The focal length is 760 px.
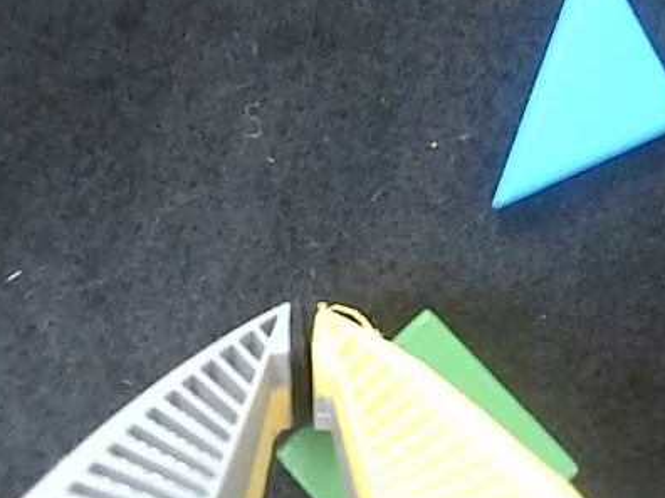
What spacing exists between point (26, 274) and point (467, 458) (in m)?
0.087

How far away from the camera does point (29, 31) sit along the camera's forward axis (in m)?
0.140

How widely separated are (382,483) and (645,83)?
0.249 feet

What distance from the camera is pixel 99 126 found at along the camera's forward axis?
0.453 ft

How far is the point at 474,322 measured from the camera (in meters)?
0.131

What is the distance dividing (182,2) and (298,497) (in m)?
0.090

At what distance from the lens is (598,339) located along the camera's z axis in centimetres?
12.9

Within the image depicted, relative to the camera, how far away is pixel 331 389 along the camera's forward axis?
0.114 meters

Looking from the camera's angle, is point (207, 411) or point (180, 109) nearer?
point (207, 411)

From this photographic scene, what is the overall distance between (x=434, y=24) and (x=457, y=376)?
0.061 metres

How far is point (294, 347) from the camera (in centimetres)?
13.2

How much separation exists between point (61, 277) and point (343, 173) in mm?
54

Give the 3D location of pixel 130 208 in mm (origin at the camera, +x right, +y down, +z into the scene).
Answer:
(-36, -7, 137)

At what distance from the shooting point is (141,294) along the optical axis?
13.7 centimetres

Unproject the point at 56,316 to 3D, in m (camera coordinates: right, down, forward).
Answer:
(-0.049, 0.012, 0.138)

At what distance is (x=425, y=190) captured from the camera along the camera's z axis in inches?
5.21

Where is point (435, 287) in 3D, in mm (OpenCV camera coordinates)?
(18, 7, 132)

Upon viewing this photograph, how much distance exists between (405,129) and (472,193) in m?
0.016

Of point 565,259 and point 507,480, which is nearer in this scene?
point 507,480

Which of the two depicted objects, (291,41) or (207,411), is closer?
(207,411)

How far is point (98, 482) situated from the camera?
90 mm
